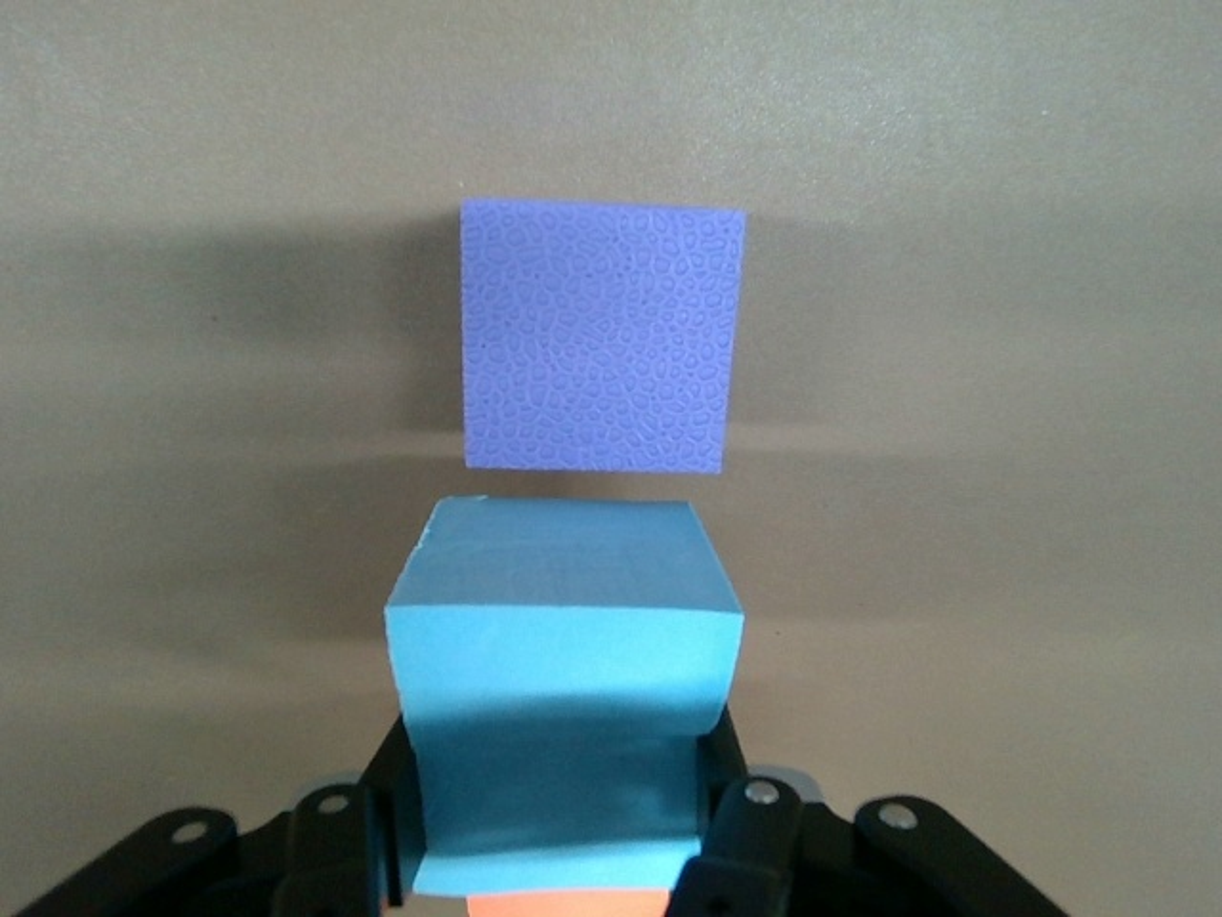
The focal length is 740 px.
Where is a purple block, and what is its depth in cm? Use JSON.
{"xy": [602, 335], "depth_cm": 15.7}
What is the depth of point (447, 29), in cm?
18.8
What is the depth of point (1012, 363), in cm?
22.9
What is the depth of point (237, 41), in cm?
18.7
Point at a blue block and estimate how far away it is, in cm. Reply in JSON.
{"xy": [564, 650], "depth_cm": 12.7}
